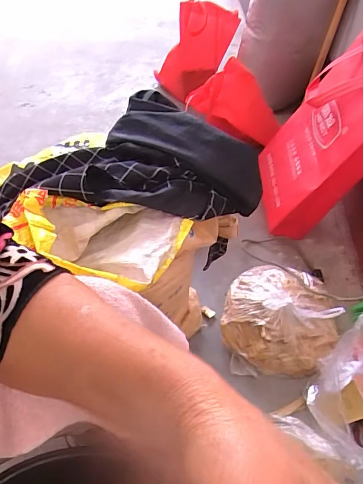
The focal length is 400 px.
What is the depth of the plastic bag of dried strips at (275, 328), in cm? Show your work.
Edge pixels: (222, 313), (344, 312)
Real span ≈ 25.8 cm
Span in the image = sqrt((344 - 222)^2 + (313 - 312)^2) = 122 px
Distance from the camera = focal length * real span / span in the image = 400 * 25.8 / 122 = 84.6 cm
